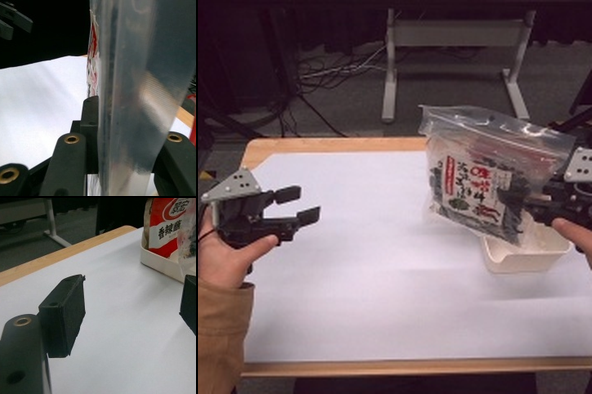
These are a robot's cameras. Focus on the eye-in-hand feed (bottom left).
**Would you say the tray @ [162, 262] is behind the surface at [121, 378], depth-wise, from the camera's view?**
yes

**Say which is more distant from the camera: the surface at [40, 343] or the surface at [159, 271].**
The surface at [159, 271] is further away.

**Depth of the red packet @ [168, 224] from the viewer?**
The red packet @ [168, 224] sits about 40.3 cm away.

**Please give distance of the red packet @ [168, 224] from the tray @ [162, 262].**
Close to 9.1 cm.

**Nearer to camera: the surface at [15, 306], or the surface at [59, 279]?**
That's the surface at [15, 306].

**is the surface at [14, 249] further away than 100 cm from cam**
yes

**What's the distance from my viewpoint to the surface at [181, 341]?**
About 30.5 cm from the camera.

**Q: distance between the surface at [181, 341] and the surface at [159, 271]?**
Close to 21.3 cm.

